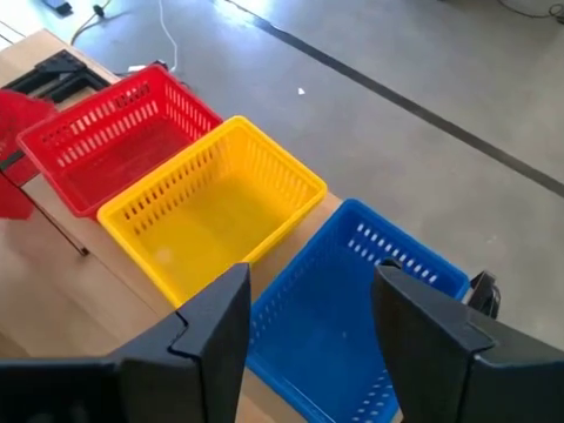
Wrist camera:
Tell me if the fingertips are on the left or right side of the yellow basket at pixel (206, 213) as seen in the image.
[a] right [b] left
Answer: [a] right
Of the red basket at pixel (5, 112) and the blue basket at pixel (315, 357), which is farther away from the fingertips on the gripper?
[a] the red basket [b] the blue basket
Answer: [a] the red basket
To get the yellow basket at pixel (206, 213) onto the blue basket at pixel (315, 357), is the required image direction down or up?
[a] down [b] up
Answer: [a] down
